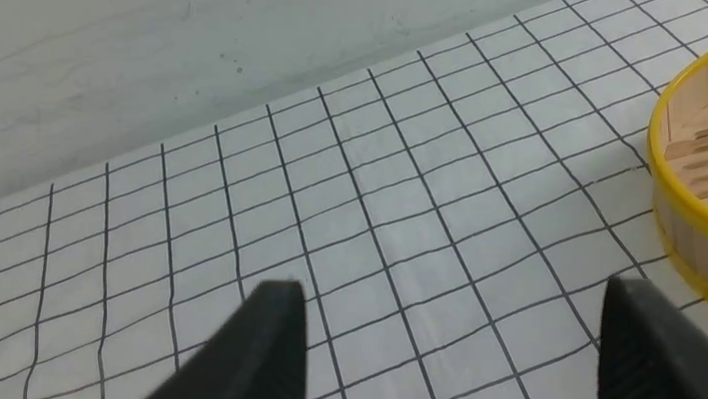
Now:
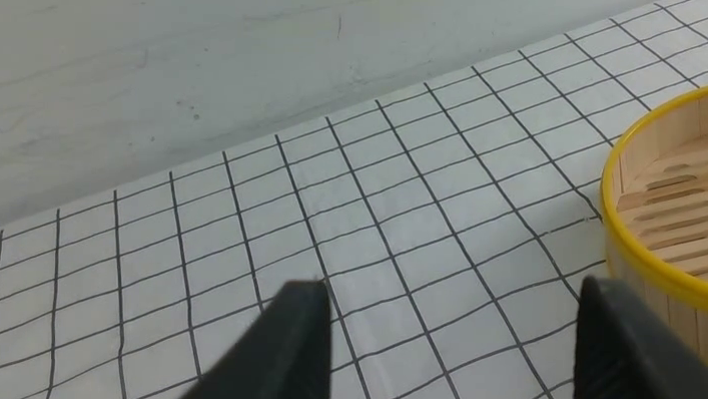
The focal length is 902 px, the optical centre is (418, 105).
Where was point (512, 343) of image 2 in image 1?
[558, 293]
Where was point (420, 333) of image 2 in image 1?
[465, 283]
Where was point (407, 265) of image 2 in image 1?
[451, 216]
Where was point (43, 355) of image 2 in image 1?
[95, 306]
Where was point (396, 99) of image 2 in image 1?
[438, 50]
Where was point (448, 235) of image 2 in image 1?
[492, 185]
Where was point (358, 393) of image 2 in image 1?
[404, 342]
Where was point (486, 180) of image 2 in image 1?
[530, 131]
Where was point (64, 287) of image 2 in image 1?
[114, 239]
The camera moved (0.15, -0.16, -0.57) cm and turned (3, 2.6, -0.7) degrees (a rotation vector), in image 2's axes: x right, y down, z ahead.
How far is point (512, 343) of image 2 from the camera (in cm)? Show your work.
Match in image 1: (558, 293)
Lens distortion: small
Without the rotation = (558, 293) rotated by (-3, -2.6, 0.7) degrees = (515, 343)
Parallax in x = 515 - 512 = 3 px, too small to triangulate
Depth by eye ≈ 56.3 cm
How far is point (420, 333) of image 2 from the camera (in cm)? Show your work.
Match in image 1: (465, 283)
Lens distortion: small
Without the rotation = (465, 283) rotated by (-3, -2.6, 0.7) degrees = (422, 333)
Parallax in x = 422 - 420 = 2 px, too small to triangulate
Depth by eye ≈ 58.5 cm
